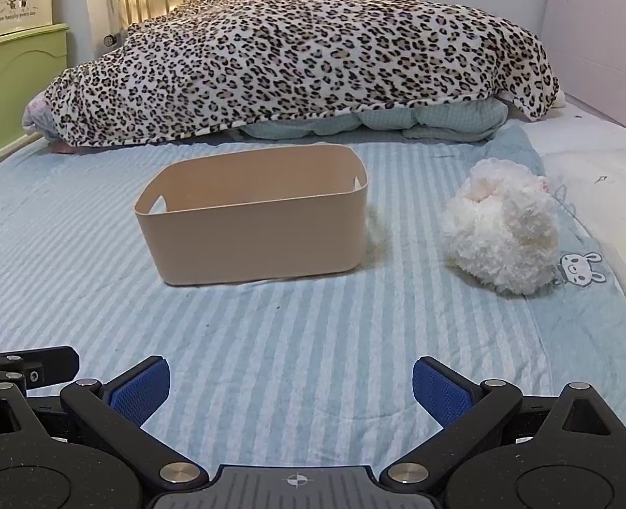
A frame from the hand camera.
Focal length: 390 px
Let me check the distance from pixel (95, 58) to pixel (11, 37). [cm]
Straight line: 50.8cm.
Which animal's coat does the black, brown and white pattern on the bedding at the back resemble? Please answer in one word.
Leopard
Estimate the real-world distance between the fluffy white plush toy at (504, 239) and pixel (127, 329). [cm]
46.0cm or so.
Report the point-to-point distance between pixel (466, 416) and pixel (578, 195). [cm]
About 67.0cm apart.
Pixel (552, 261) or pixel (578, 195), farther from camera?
The farther one is pixel (578, 195).
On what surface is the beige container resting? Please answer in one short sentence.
The container is resting on a bed covered with a light blue and white sheet.
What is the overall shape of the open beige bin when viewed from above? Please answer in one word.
Rectangular
